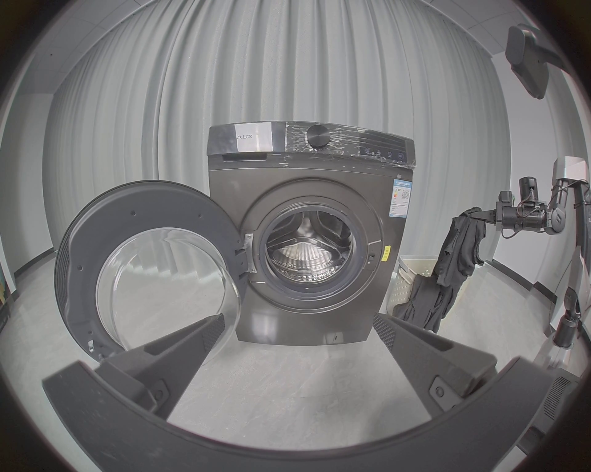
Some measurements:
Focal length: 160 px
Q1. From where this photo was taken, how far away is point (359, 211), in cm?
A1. ~44 cm

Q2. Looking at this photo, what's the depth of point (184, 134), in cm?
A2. ~76 cm

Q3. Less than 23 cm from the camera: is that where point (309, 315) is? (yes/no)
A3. No

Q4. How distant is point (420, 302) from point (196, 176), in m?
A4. ~1.38 m

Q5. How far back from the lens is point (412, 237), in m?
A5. ~1.05 m

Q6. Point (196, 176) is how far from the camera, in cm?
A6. ~89 cm

